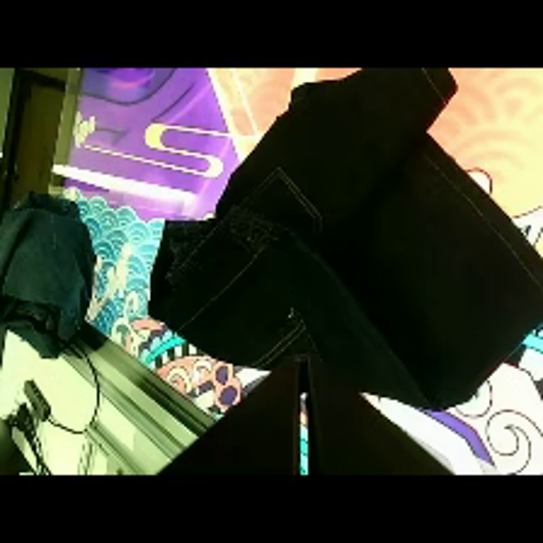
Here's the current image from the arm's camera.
From the camera's viewpoint, is the spot at pixel (519, 299) closer in than the spot at pixel (321, 340)? Return JSON.
Answer:
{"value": true}
Estimate the distance from the camera to the spot at pixel (498, 132). Report lengths in centimetres. Return JSON.
Answer:
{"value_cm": 46.0}
Find the distance between the spot at pixel (47, 456) and the spot at pixel (527, 326). Report lengths in centimetres. Return JSON.
Answer:
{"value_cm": 85.4}
The spot at pixel (47, 456) vs the spot at pixel (527, 326), which is nearer the lens? Return JSON.
Answer:
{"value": "spot at pixel (527, 326)"}
I'd like to know the distance between the spot at pixel (498, 132) and the spot at pixel (139, 449). Report lengths in centimetres. Return JSON.
Answer:
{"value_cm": 60.9}
What is the depth value of the spot at pixel (139, 449) in centimetres? Return JSON.
Answer:
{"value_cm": 80.3}
Depth reading at the spot at pixel (112, 413) in centimetres? Return JSON.
Answer:
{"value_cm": 86.2}
How far would I have to move to get from the spot at pixel (519, 299) to the spot at pixel (112, 413) in a straight line in centimetres? Return JSON.
Answer:
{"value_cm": 62.0}
